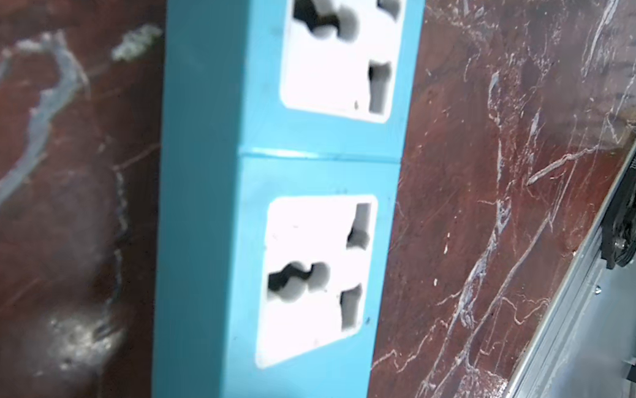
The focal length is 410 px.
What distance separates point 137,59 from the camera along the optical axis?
8.6 centimetres

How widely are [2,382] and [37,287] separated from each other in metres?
0.019

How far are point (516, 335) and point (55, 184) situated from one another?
30.7 centimetres

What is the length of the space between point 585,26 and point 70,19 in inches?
11.98

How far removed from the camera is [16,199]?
74 millimetres

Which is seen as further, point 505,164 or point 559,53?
point 559,53

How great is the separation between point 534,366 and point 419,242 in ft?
0.793

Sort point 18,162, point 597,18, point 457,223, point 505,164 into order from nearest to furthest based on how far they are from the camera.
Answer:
1. point 18,162
2. point 457,223
3. point 505,164
4. point 597,18

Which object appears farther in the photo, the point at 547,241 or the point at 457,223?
the point at 547,241

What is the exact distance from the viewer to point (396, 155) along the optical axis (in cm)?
9.8

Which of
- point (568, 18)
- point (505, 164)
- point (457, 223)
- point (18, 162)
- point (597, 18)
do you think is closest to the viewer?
point (18, 162)

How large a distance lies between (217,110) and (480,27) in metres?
0.149

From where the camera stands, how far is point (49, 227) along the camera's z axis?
0.260ft

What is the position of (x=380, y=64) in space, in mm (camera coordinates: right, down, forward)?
(13, -27, 89)

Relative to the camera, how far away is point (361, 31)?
3.31 inches

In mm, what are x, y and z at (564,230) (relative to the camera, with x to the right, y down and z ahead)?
(193, 24, 329)

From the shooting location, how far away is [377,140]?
9.3 cm

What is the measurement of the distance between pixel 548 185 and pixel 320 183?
252mm

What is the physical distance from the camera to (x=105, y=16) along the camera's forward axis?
0.080 metres

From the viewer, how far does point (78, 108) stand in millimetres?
79

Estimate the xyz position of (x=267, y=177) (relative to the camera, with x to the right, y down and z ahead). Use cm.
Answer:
(-0.9, -0.4, 7.5)

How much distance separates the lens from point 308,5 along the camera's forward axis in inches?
3.09

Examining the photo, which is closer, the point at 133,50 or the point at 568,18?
the point at 133,50
